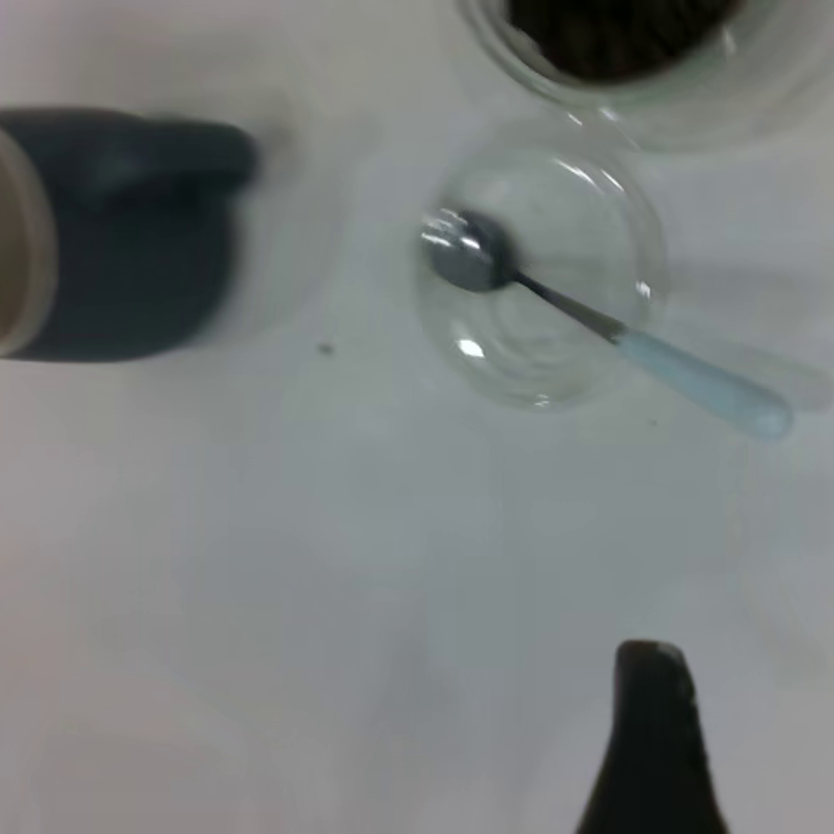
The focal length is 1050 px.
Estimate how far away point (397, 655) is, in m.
0.41
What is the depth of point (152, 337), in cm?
38.8
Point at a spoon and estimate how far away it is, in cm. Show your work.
Position in the image: (466, 247)
Edge pixels: (425, 227), (793, 416)
Apparent span = √((793 − 425)² + (416 − 227)²) = 414 px
True span ≈ 13.9 cm
Distance from the camera = focal length × true span / apparent span = 1050 × 13.9 / 414 = 35.3 cm
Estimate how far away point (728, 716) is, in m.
0.35
